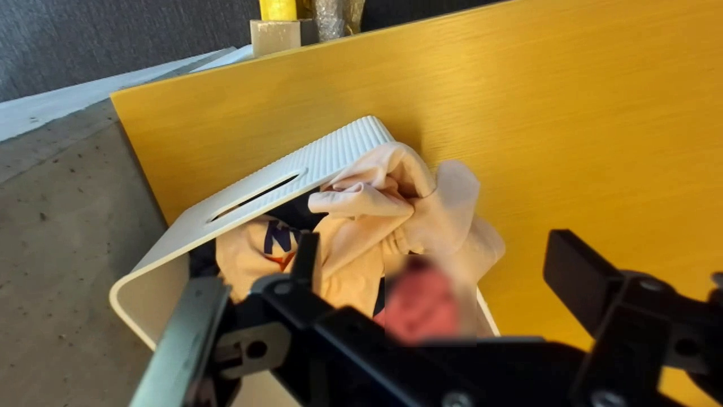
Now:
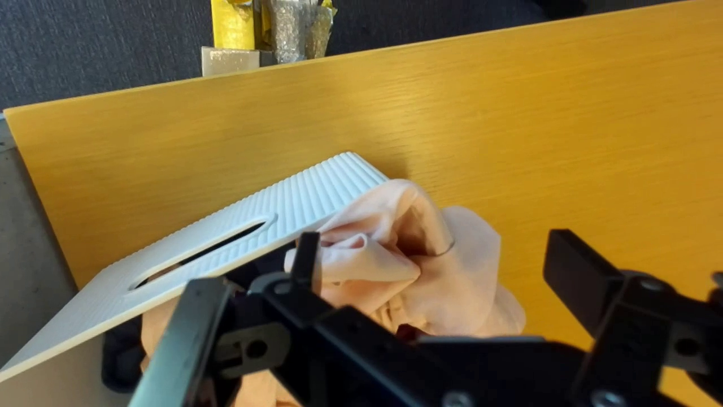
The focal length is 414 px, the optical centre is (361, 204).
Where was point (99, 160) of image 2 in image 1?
[178, 128]
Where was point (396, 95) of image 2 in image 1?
[409, 66]
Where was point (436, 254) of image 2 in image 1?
[422, 197]
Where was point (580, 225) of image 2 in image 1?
[579, 174]
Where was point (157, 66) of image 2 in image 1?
[212, 34]
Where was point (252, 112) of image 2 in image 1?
[291, 85]
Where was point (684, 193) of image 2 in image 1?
[684, 144]
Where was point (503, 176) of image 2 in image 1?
[506, 132]
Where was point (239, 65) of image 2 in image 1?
[283, 35]
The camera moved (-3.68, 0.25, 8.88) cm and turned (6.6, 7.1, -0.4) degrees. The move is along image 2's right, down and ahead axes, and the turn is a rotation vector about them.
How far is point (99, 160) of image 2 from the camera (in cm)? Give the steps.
Same point in image 1: (178, 128)
Lens distortion: small
With the camera's turn undone = (178, 128) rotated by (-6.6, -7.1, 0.4) degrees = (117, 172)
Disparity in x = 117 − 99 = 18 px
Pixels from centre = 117 − 361 = -244 px
Depth = (focal length × move right − pixels from centre × move ahead) / disparity = (414 × (-3.68) − (-244) × 8.88) / 18 = (-1523.52 − (-2166.72)) / 18 = 643.2 / 18 = 35.7 cm
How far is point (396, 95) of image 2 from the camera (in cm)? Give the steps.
Same point in image 1: (409, 66)
Lens distortion: small
With the camera's turn undone = (409, 66) rotated by (-6.6, -7.1, 0.4) degrees = (358, 118)
Disparity in x = 358 − 396 = -38 px
Pixels from centre = 358 − 361 = -3 px
Depth = (focal length × move right − pixels from centre × move ahead) / disparity = (414 × (-3.68) − (-3) × 8.88) / (-38) = (-1523.52 − (-26.64)) / (-38) = -1496.88 / (-38) = 39.4 cm
